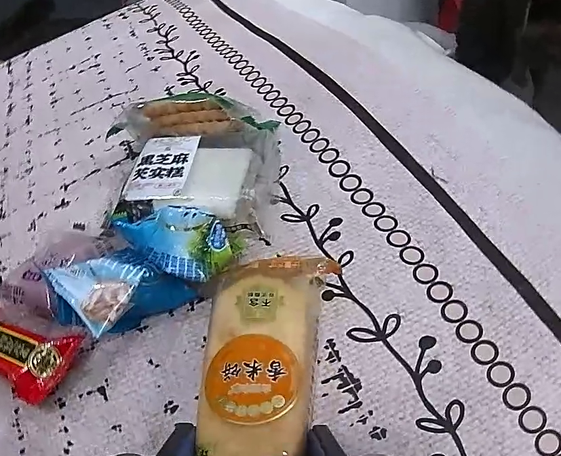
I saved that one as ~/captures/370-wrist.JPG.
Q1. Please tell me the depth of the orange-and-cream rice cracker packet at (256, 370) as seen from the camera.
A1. 5.3 inches

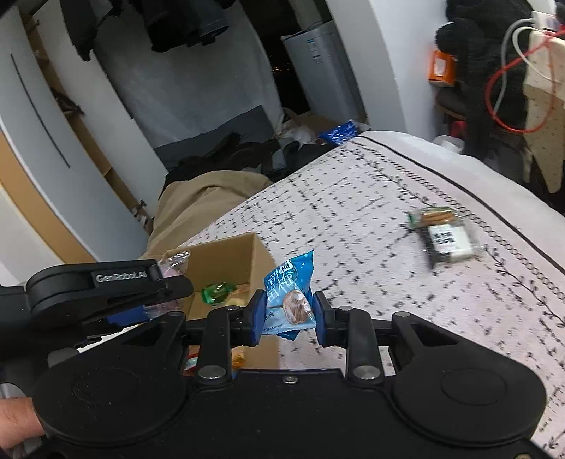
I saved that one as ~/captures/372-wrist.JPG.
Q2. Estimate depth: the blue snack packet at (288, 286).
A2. 5.1 inches

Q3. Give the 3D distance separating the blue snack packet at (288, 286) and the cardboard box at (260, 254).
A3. 7.5 inches

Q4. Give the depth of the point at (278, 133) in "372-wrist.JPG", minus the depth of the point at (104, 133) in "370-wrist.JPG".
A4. 63.1 inches

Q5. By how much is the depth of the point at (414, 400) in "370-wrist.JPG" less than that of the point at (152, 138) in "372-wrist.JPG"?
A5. 57.1 inches

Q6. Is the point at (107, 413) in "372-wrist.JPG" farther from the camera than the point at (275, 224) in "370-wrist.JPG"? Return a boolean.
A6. false

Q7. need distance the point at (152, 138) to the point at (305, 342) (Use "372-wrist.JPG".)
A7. 72.3 inches

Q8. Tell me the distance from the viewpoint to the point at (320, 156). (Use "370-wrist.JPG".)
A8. 10.1 inches

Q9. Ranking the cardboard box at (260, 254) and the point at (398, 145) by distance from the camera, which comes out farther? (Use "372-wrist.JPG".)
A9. the point at (398, 145)

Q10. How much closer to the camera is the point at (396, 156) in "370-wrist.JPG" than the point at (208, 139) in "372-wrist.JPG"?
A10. 59.3 inches

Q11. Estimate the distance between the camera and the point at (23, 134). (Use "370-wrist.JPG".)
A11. 13.2 inches

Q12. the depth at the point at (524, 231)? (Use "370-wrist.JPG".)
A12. 7.9 inches

